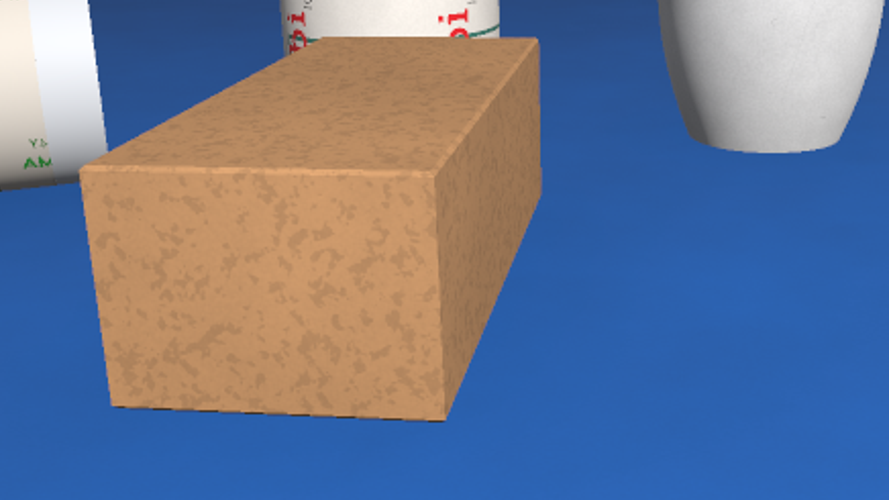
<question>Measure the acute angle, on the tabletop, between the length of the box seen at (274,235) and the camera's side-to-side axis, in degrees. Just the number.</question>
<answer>78</answer>
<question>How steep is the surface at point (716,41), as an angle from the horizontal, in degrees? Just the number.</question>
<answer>82</answer>
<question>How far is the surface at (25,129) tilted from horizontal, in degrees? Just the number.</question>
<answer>73</answer>
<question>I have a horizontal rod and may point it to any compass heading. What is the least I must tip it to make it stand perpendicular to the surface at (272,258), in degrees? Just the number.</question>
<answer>0</answer>
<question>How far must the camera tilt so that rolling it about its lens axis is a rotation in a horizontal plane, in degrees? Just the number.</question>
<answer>71</answer>
